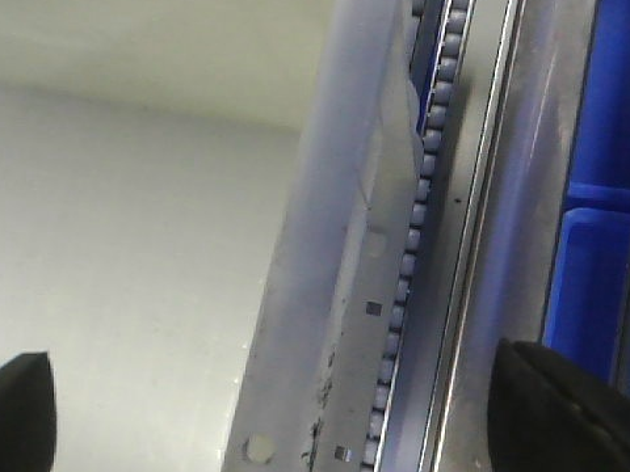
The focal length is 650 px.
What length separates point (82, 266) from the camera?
0.389 m

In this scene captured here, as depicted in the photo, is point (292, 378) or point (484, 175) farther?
point (484, 175)

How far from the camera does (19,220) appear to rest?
1.321ft

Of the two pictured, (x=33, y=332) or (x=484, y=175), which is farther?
(x=33, y=332)

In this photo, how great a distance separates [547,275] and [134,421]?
0.235 m

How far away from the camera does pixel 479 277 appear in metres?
0.330

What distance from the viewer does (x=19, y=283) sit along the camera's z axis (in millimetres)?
394

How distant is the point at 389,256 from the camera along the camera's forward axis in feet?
1.166

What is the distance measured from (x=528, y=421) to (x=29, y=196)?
0.372 meters

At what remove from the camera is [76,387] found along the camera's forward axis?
1.231 feet

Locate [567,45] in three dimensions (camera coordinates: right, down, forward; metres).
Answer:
(0.131, -0.099, 0.345)

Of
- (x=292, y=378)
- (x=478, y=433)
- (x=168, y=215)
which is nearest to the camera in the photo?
(x=292, y=378)

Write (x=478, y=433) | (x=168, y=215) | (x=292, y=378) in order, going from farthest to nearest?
(x=168, y=215), (x=478, y=433), (x=292, y=378)

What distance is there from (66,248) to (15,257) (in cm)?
3.5

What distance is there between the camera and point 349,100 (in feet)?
0.477

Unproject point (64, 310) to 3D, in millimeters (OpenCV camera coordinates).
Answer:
(-150, 45, 385)

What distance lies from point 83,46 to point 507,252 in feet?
0.766

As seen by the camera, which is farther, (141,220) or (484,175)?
(141,220)

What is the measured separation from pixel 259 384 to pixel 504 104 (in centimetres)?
26.2

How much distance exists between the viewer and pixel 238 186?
1.244 ft

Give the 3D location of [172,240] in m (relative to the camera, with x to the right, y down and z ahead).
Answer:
(-0.084, 0.003, 0.382)

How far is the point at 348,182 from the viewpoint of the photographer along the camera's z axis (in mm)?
143

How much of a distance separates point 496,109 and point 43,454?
30.4 centimetres
